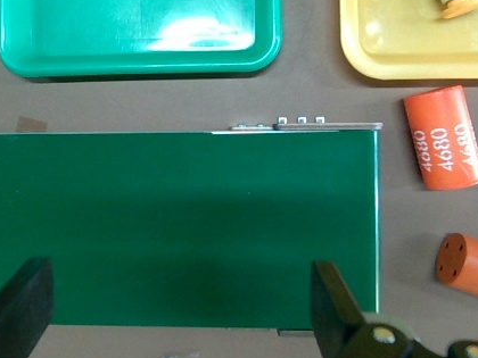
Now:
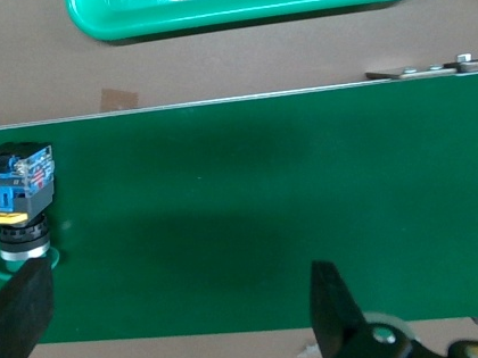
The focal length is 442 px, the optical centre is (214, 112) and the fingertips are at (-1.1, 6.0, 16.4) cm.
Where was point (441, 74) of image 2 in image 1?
[262, 130]
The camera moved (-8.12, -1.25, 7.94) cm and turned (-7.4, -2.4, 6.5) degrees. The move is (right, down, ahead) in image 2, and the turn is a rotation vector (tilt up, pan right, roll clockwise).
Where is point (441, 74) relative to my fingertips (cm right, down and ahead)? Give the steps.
Match in image 1: (262, 130)
Lens distortion: small
With the camera's turn undone = (262, 130) rotated by (7.4, 2.4, -6.5) degrees = (280, 66)
Disparity in x = 280 − 441 = -161 px
Pixels from centre = 280 − 214 = 66 px
Depth = (focal length × move right − pixels from centre × move ahead) ÷ disparity = (442 × (-8.12) − 66 × 7.94) ÷ (-161) = (-3589.04 − 524.04) ÷ (-161) = -4113.08 ÷ (-161) = 25.5 cm
Right of the camera = (x − centre x) × depth ÷ focal length = (441 − 214) × 25.5 ÷ 442 = 13.1 cm
Down from the camera = (y − centre y) × depth ÷ focal length = (74 − 112) × 25.5 ÷ 442 = -2.2 cm
Offset = (right, down, depth) − fingertips = (13.1, -2.2, 25.5) − (-1.1, 6.0, 16.4) = (14.2, -8.2, 9.1) cm
Between the fingers? no
